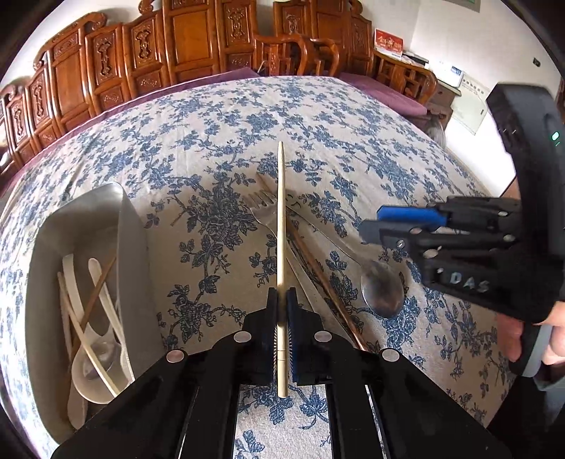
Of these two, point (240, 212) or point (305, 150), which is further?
point (305, 150)

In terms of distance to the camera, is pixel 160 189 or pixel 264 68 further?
pixel 264 68

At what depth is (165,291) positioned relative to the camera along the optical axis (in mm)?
152

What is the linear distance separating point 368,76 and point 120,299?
1670 mm

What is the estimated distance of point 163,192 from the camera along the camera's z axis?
208mm

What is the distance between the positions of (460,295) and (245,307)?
0.137 m

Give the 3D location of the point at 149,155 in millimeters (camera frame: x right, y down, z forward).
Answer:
(-187, -119, 248)

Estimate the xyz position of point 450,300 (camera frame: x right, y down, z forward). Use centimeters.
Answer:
(16.6, 5.9, 16.1)

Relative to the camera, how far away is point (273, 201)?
0.210 metres

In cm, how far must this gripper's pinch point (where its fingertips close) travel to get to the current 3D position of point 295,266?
4.5

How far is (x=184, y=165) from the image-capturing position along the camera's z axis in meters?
0.236

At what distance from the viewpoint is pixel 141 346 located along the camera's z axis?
9.3cm

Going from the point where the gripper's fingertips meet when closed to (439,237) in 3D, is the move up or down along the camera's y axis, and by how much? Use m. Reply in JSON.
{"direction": "up", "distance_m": 0.036}

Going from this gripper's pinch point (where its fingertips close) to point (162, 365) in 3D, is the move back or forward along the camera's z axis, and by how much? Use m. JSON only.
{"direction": "back", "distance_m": 0.075}

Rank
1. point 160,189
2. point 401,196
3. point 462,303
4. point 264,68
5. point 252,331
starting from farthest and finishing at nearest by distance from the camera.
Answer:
point 264,68 → point 401,196 → point 160,189 → point 462,303 → point 252,331

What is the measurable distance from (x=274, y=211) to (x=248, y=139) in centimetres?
13.7

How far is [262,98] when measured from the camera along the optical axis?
0.366 meters

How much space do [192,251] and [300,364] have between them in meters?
0.140

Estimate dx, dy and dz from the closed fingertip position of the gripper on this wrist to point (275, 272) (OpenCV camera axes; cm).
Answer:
(-0.5, -1.0, 3.9)

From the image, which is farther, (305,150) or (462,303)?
(305,150)

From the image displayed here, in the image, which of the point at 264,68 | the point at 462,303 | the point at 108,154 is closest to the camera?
the point at 462,303

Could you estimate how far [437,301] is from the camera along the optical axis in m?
0.160

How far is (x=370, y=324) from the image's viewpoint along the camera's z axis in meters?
0.149

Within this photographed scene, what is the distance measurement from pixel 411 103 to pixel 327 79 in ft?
2.009

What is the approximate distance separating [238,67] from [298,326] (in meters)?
1.247

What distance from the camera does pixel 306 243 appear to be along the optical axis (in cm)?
18.6

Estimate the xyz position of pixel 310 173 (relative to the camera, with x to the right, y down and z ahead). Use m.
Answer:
(0.032, -0.076, 0.238)
